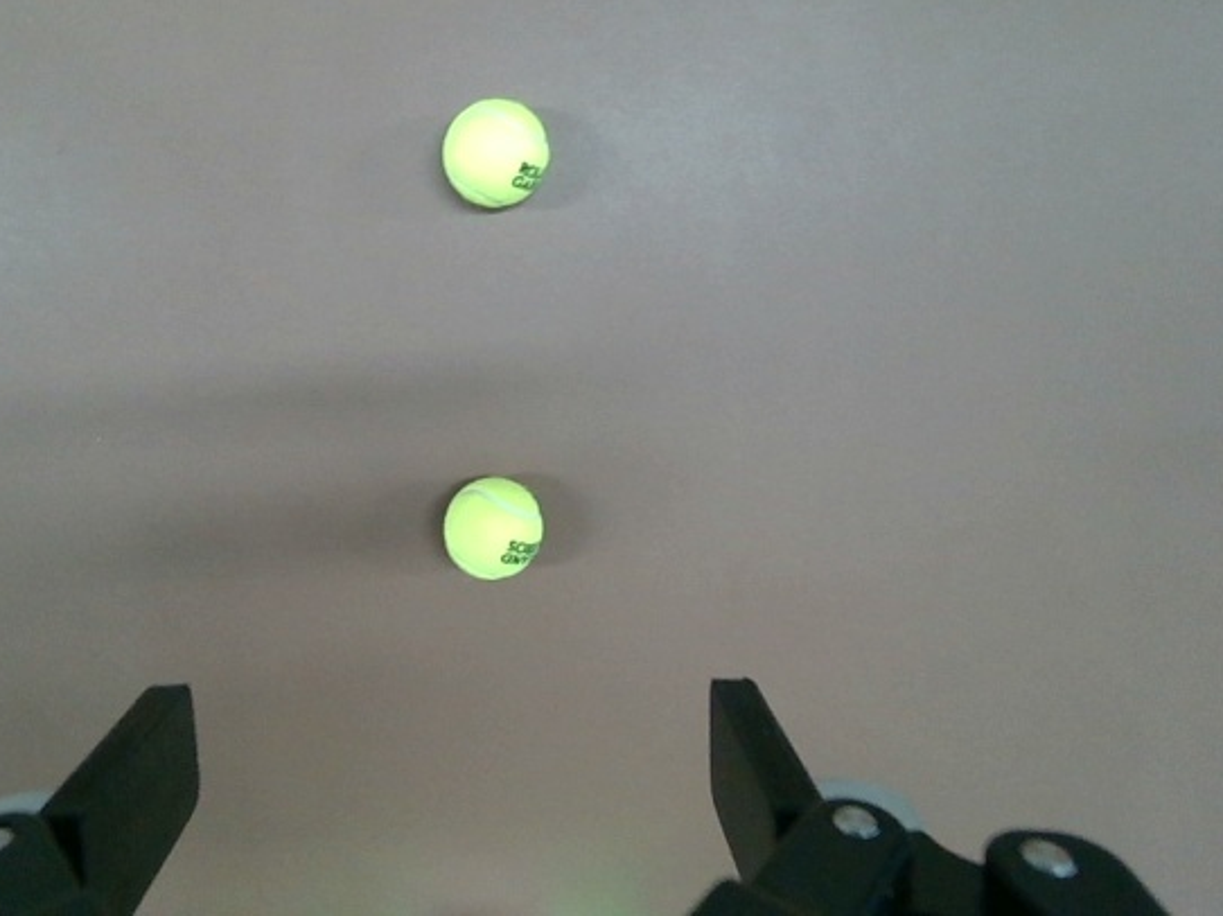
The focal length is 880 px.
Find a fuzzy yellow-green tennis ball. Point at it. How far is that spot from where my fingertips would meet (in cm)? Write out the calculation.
Where the fingertips would meet: at (453, 695), depth ≈ 16.4 cm
Fuzzy yellow-green tennis ball: at (493, 154), depth ≈ 54.3 cm
Forward = object depth - fingertip depth = 54.3 - 16.4 = 37.9 cm
Right of the fingertips ≈ 0.0 cm
Down from the fingertips ≈ -19.9 cm
Total distance = √(forward² + right² + down²) = √(37.9² + 0.0² + (-19.9)²) = 42.8 cm
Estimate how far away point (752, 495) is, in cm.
63.0
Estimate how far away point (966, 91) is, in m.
0.585
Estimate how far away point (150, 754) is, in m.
0.131
